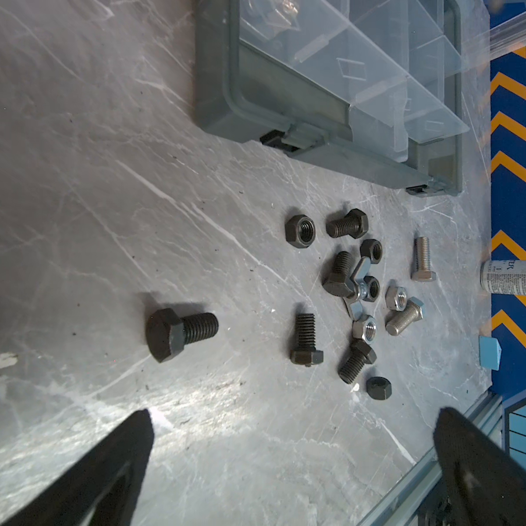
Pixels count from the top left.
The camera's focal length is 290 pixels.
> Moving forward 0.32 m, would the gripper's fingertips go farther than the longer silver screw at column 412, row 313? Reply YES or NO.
YES
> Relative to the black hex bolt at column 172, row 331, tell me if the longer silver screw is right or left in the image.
Right
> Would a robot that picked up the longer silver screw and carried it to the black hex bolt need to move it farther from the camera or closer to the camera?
Closer
